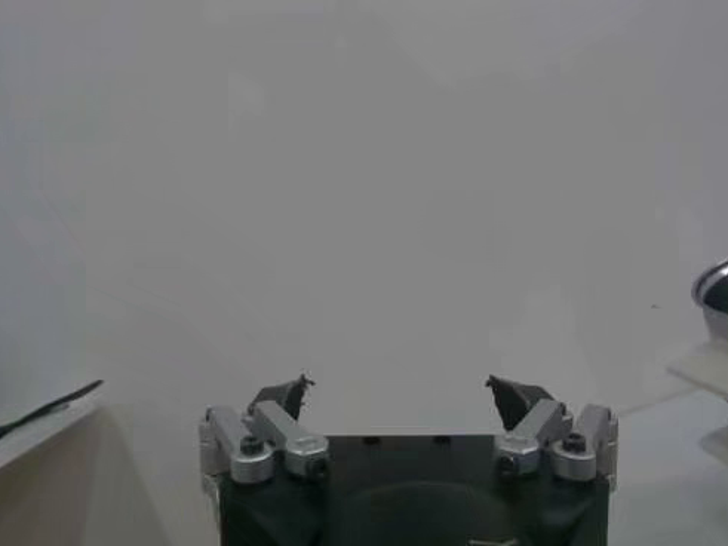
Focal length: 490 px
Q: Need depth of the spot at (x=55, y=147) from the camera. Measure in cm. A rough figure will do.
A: 63 centimeters
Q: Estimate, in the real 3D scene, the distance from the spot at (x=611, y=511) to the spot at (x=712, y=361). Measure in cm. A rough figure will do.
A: 24 centimeters
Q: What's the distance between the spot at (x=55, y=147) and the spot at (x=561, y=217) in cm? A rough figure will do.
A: 66 centimeters
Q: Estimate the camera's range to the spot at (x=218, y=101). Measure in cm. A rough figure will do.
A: 61 centimeters
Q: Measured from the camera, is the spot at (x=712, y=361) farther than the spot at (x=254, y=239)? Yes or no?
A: no
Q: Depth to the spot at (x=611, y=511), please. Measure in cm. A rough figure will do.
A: 48 centimeters
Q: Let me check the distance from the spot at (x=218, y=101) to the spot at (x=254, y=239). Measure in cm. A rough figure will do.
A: 18 centimeters
